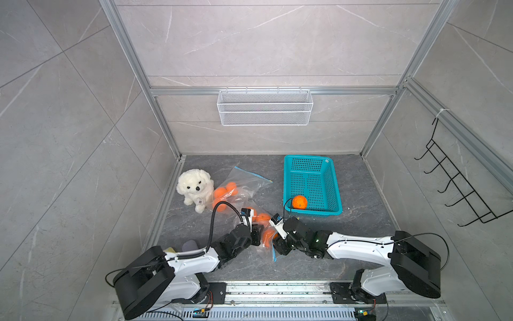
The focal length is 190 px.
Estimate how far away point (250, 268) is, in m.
0.810
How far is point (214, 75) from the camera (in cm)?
89.0
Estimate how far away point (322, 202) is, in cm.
100.6
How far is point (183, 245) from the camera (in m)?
0.846
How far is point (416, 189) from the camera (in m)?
0.864
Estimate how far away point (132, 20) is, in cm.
73.8
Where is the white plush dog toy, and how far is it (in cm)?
(197, 186), 86.1 cm
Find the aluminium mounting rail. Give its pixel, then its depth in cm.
(306, 294), 76.2 cm
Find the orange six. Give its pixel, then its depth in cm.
(230, 186), 100.6 cm
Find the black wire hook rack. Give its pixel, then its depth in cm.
(482, 212), 59.7 cm
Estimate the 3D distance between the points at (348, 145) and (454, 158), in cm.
55.6
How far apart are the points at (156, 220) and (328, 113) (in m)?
1.065
